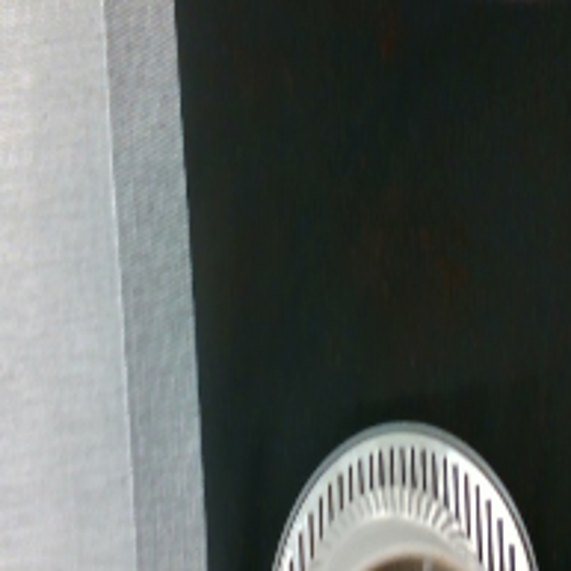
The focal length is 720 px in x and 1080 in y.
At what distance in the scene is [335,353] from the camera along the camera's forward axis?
16.59 inches

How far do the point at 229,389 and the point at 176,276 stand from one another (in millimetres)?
54

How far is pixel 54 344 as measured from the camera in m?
0.43

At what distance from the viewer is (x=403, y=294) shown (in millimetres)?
420

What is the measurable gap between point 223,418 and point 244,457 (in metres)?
0.02

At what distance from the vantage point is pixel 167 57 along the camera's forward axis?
0.43 m

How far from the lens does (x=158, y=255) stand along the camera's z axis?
0.43 m

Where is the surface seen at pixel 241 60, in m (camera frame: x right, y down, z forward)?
(-0.026, -0.088, 0.429)

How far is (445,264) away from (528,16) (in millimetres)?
106

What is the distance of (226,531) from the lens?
1.387ft

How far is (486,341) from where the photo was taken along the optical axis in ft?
1.36

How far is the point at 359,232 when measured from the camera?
422 millimetres

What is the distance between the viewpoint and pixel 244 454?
1.389 ft

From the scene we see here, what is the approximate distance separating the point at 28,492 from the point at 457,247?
0.27 metres

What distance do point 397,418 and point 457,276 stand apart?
65mm

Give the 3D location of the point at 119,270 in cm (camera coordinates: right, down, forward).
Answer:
(-9.7, -0.6, 43.2)

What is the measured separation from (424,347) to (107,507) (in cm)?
19.4

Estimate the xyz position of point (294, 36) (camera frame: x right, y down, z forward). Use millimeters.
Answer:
(5, -97, 427)
